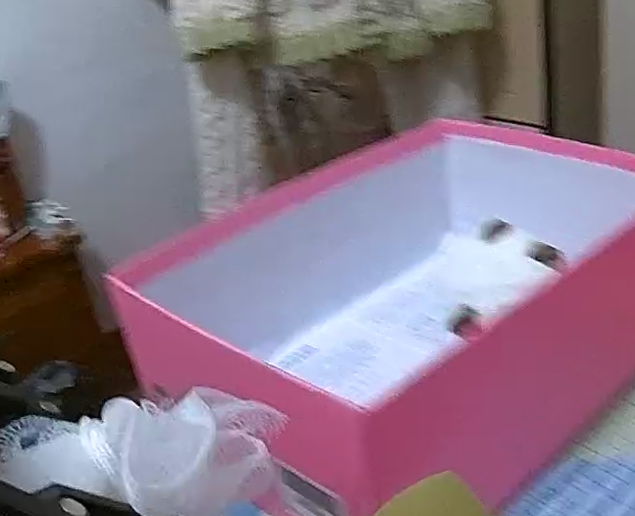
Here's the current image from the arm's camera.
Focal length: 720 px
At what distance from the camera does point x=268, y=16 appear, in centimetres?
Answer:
112.0 cm.
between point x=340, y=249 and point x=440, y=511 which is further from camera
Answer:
Point x=340, y=249.
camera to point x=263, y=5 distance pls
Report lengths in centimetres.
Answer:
111.0 cm.
